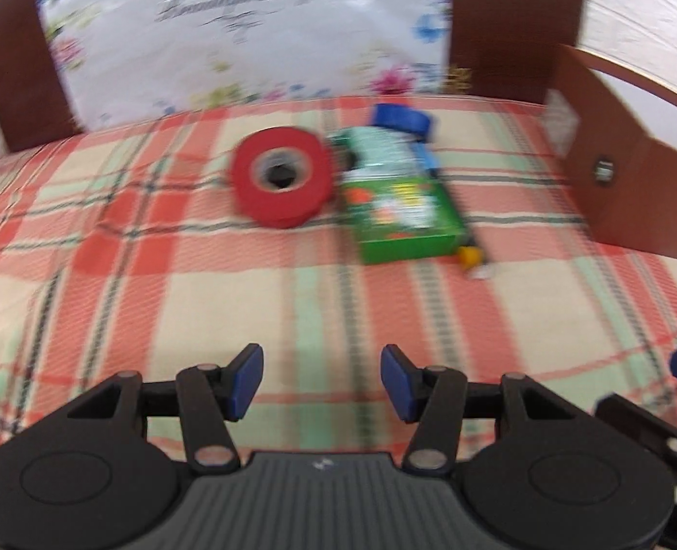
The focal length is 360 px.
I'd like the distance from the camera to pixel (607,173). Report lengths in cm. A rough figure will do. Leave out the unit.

20

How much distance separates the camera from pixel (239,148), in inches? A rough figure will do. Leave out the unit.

9

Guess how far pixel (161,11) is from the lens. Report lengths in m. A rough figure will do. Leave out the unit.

0.27

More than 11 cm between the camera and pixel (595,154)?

Yes

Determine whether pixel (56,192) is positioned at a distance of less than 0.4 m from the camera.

Yes

